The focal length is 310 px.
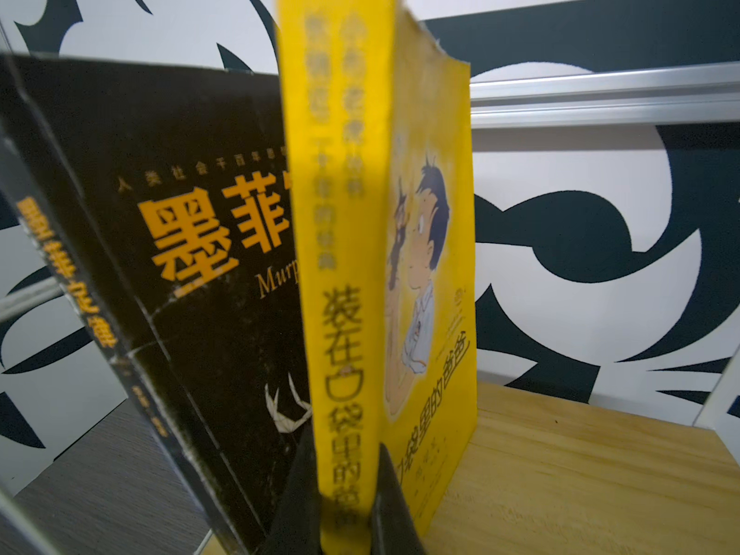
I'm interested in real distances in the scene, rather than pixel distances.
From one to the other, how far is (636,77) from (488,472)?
0.831 ft

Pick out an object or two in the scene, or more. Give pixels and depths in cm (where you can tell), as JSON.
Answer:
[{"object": "black book", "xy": [202, 269], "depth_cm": 9.7}, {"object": "yellow cartoon book", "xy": [424, 269]}]

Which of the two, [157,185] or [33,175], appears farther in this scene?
[157,185]

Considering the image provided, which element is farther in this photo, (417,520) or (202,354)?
(417,520)

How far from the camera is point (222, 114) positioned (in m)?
0.106

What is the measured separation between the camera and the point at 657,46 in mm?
220

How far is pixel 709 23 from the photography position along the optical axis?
0.691ft

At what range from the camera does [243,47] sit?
0.294 m

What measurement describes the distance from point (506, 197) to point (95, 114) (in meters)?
0.290

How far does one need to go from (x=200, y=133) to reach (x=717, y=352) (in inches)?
16.97

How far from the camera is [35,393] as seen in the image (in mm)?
444

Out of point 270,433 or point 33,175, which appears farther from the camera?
point 270,433

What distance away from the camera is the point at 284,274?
12.7 cm

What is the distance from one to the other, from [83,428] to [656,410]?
81.5 centimetres

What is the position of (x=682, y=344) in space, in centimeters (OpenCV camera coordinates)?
(29.0, 5.8, 30.0)

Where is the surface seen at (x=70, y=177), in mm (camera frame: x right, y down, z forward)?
(-70, -22, 70)

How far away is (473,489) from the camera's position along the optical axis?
189mm

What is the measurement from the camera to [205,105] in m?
0.101
